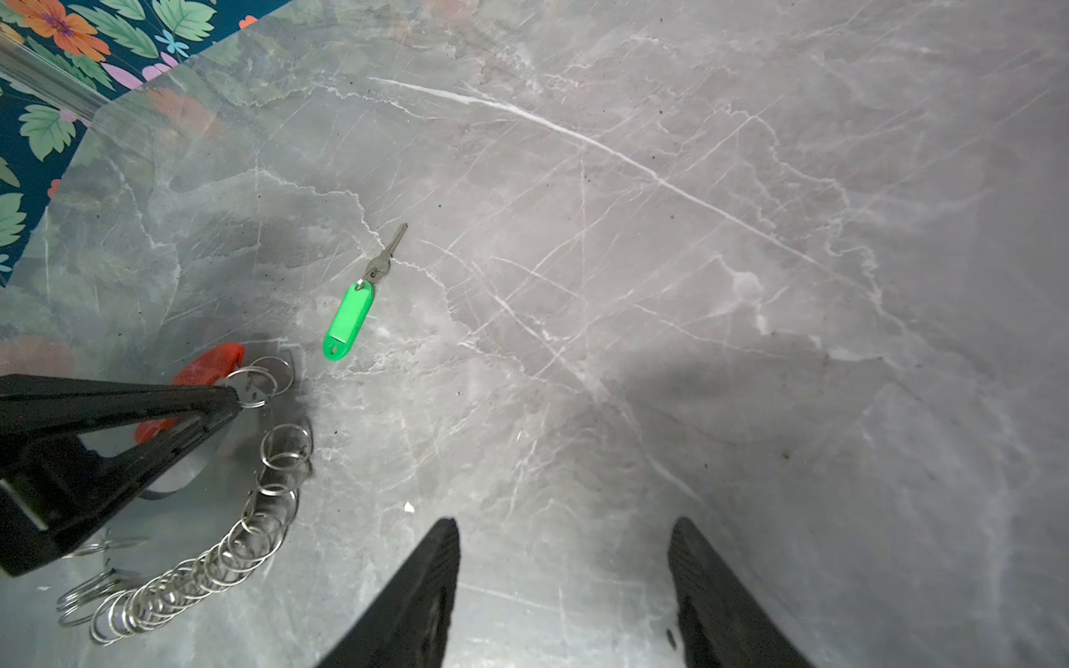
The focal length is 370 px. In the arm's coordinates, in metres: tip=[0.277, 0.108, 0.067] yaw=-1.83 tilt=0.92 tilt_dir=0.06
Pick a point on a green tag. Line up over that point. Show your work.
Green tag: pixel (339, 339)
Spot straight below the gripper: (613, 518)
Error right in the picture ~ -0.159 m
Error up in the picture ~ 0.087 m
Picture right, in the arm's axes = (cos(yaw), sin(yaw)) = (cos(-1.83), sin(-1.83)) = (-0.256, -0.967)
Picture up, in the arm's axes = (-sin(yaw), cos(yaw)) = (0.967, -0.256)
Move = error right * picture right + error up * picture up = -0.159 * (-0.256, -0.967) + 0.087 * (0.967, -0.256) = (0.125, 0.131) m
Target = tip + move = (0.277, 0.108) + (0.125, 0.131) = (0.402, 0.239) m
Distance to move = sqrt(0.125**2 + 0.131**2) = 0.181 m
Already lined up (within 0.02 m)? 0.181 >= 0.02, so no
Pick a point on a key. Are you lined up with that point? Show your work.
Key: pixel (376, 270)
Spot straight below the gripper: (613, 518)
Error right in the picture ~ -0.139 m
Error up in the picture ~ 0.128 m
Picture right, in the arm's axes = (cos(yaw), sin(yaw)) = (cos(-1.83), sin(-1.83)) = (-0.256, -0.967)
Picture up, in the arm's axes = (-sin(yaw), cos(yaw)) = (0.967, -0.256)
Move = error right * picture right + error up * picture up = -0.139 * (-0.256, -0.967) + 0.128 * (0.967, -0.256) = (0.159, 0.102) m
Target = tip + move = (0.277, 0.108) + (0.159, 0.102) = (0.436, 0.210) m
Distance to move = sqrt(0.159**2 + 0.102**2) = 0.189 m
Lined up (within 0.02 m)? 0.189 >= 0.02, so no
